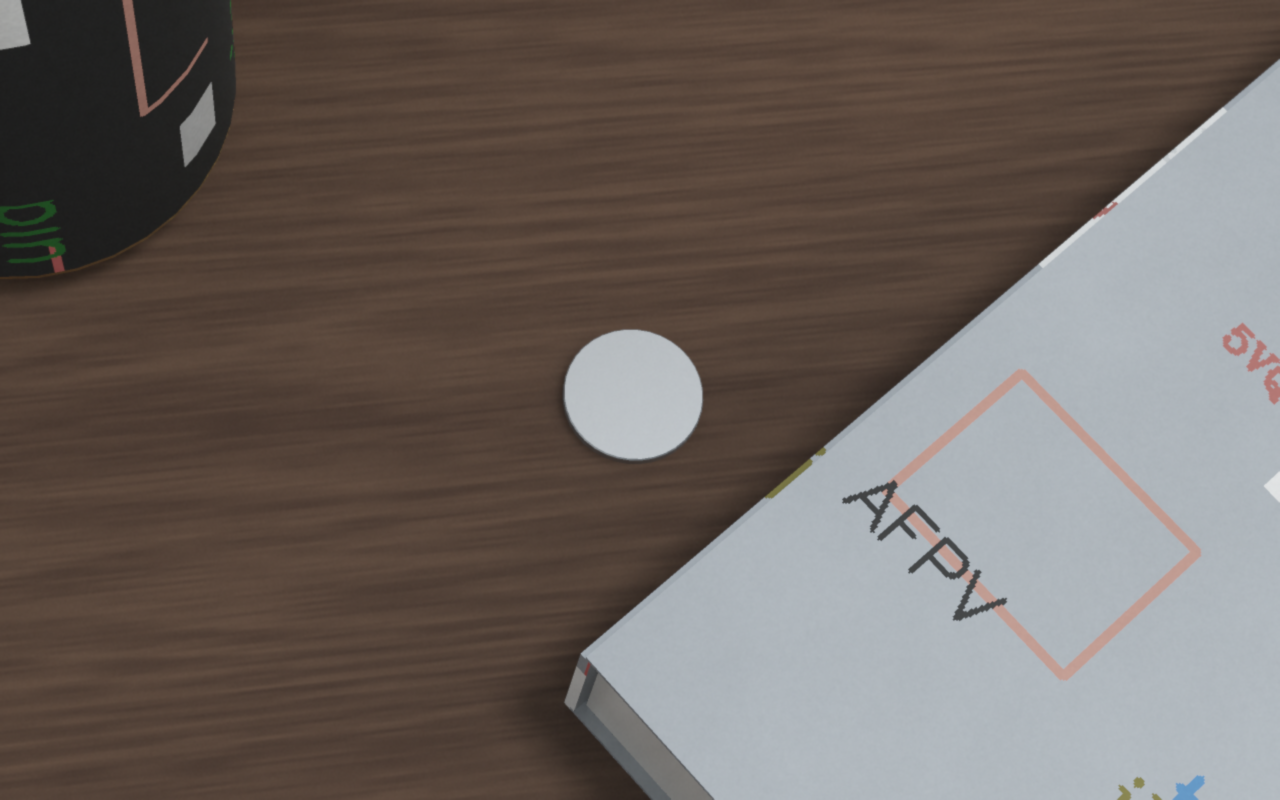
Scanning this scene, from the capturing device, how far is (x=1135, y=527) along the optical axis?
0.365m

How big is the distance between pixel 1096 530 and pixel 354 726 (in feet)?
0.362

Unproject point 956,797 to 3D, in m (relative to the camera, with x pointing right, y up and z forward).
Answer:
(0.043, -0.054, 0.348)

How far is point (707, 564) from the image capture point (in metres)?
0.356

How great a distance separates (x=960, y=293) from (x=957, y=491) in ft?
0.172

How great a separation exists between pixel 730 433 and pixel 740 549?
0.040 metres

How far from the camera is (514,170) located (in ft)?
1.331

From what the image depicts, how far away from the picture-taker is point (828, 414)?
397 mm

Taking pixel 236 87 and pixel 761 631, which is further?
pixel 236 87

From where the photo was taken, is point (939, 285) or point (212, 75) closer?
point (212, 75)

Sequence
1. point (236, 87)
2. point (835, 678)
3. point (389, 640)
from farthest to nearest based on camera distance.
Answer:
point (236, 87) → point (389, 640) → point (835, 678)

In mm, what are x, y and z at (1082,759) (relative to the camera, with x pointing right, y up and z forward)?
(61, -49, 352)

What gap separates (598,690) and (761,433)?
53 mm

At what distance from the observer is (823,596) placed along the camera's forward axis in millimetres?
356

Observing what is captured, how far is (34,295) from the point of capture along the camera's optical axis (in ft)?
1.277

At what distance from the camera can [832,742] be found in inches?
13.74

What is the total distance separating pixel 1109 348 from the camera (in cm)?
37.5
